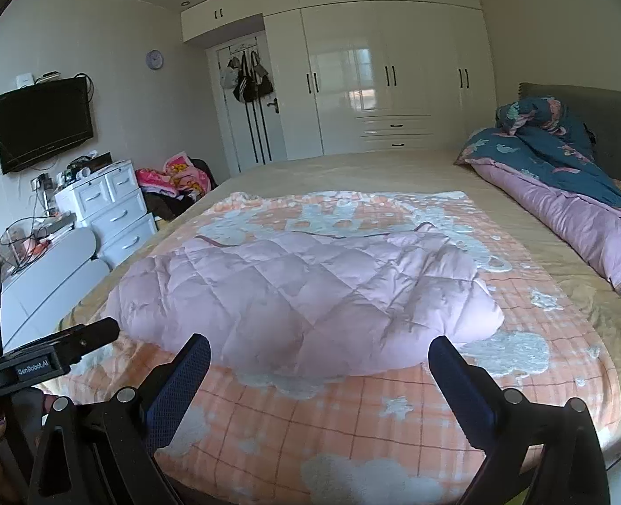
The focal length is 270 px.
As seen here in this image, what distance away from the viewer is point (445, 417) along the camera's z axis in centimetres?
22.8

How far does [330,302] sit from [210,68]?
12.388ft

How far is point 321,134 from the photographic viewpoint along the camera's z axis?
259.6cm

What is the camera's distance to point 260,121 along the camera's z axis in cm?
309.0

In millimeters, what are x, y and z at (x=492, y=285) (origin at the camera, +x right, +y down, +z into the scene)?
(315, 54, 389)

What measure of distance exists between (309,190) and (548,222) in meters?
0.861

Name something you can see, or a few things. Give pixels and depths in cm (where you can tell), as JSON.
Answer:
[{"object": "bed", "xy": [366, 167]}, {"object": "orange blanket", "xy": [410, 419], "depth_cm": 24.1}, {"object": "pink coat", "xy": [304, 300], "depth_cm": 31.3}]

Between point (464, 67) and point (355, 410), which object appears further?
point (464, 67)

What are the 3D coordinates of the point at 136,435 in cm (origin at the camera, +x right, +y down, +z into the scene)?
(-4.6, 4.7, 4.7)

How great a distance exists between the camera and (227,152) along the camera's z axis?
3430 mm

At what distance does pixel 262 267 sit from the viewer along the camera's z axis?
1.274 ft

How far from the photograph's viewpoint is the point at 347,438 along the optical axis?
9.27 inches

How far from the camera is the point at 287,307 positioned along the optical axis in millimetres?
308

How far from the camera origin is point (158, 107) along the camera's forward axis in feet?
6.775

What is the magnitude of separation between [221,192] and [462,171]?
1.205 metres

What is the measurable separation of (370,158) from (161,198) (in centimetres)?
146.0

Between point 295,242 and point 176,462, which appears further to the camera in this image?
point 295,242

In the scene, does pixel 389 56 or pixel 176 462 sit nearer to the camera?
pixel 176 462
